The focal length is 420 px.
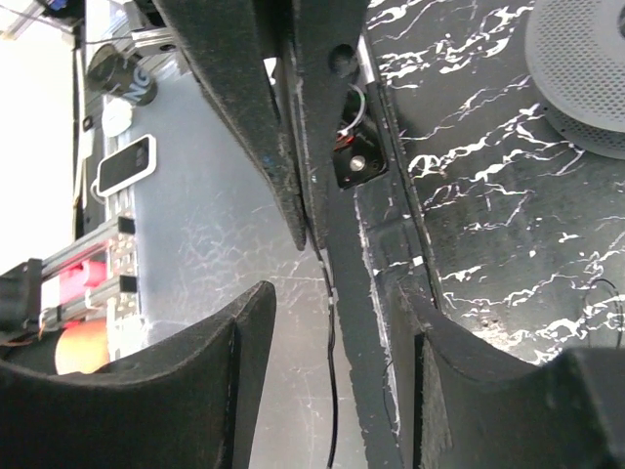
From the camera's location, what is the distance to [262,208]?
614 millimetres

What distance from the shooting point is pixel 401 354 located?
0.118 m

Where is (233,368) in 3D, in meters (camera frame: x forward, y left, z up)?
(0.098, 0.018, -0.031)

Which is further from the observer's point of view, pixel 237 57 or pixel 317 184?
pixel 317 184

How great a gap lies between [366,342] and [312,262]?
0.125m

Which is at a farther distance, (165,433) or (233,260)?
(233,260)

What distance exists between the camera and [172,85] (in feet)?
2.627

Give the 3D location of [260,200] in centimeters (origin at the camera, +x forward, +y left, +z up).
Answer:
(61.9, 7.3, 4.8)

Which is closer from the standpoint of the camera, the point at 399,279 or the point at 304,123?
the point at 304,123

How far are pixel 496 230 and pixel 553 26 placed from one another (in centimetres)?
19.1

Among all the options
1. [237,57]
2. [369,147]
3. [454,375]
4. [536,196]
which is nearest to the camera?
[454,375]

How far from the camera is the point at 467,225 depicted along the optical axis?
0.436 meters

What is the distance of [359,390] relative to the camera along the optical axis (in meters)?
0.472

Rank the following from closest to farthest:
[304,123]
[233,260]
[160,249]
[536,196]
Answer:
[304,123] → [536,196] → [233,260] → [160,249]

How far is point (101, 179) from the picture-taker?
85.6 cm

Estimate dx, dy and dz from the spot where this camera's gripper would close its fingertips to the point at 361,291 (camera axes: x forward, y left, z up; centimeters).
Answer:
(34.5, -5.2, -4.8)

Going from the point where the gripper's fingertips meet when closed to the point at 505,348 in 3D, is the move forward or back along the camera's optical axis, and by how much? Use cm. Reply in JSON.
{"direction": "forward", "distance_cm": 24.3}

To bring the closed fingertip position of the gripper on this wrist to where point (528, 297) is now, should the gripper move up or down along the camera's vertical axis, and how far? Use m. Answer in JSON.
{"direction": "down", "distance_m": 0.041}

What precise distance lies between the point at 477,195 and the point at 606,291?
15.2 cm

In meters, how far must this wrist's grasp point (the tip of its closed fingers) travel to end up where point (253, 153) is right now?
0.053

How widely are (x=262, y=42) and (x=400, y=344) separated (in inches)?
3.56

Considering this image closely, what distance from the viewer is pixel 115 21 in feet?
2.986

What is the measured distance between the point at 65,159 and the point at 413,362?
2268 mm

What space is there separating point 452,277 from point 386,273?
0.257 feet

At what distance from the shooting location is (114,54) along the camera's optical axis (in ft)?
2.489

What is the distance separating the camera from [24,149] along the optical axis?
1831mm

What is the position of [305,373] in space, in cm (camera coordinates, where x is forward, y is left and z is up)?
(51.9, 0.8, -17.0)
